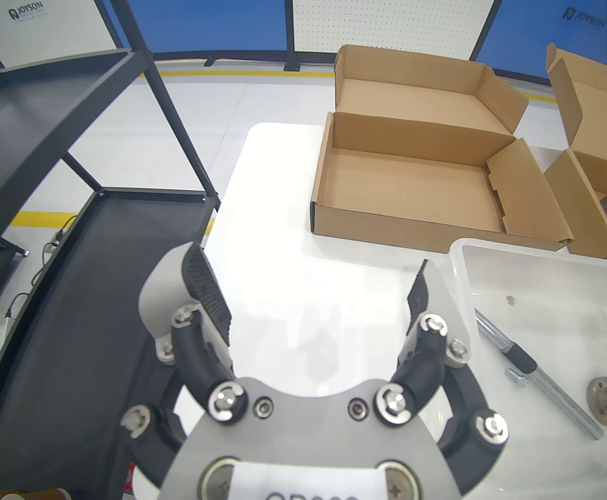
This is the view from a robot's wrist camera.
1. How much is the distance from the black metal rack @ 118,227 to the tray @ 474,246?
The direct distance between the black metal rack @ 118,227 and the tray @ 474,246 works out to 784 mm.
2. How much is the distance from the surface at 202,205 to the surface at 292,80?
The direct distance between the surface at 202,205 and the surface at 292,80 works out to 1827 mm.
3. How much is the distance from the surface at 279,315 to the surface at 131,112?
The direct distance between the surface at 279,315 and the surface at 131,112 works out to 2239 mm.
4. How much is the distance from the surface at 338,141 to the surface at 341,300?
The direct distance between the surface at 338,141 and the surface at 341,300 works out to 287 mm.
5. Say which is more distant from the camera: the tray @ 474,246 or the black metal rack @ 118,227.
Of the tray @ 474,246 and the black metal rack @ 118,227, the more remote from the camera is the black metal rack.
